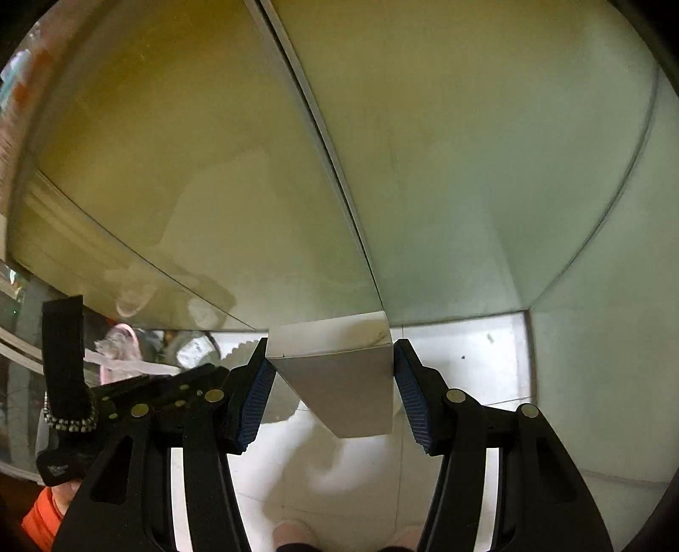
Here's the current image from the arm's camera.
Euclidean the surface at (517, 363)–the surface at (303, 145) - 23.2 inches
white cardboard box (x, y) - (339, 374)
range the surface at (360, 300) to the surface at (418, 406) - 13.2 inches
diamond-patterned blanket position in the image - not in view
